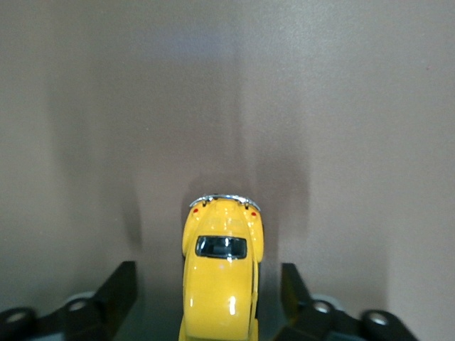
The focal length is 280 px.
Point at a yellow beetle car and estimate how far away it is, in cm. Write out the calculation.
Location: (223, 234)
Edge pixels: (184, 267), (258, 269)
Span in pixels = √((258 − 184)² + (269 − 267)²) = 74 px
Real span ≈ 3.7 cm
Distance = focal length × real span / span in pixels = 280 × 3.7 / 74 = 14.0 cm
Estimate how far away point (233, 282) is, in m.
0.13
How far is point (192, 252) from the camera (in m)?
0.14
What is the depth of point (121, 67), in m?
0.16
